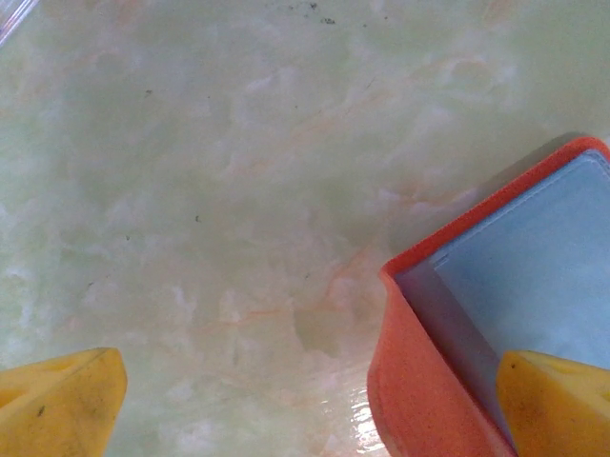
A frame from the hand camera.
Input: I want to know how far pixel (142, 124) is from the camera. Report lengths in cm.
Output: 13.3 centimeters
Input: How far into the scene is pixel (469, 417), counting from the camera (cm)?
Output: 11.0 centimeters
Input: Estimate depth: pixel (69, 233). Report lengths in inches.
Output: 5.6 inches
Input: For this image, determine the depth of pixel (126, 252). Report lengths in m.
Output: 0.138 meters
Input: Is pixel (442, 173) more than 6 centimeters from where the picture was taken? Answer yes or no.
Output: yes
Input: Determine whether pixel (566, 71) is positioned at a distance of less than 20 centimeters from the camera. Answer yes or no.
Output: yes
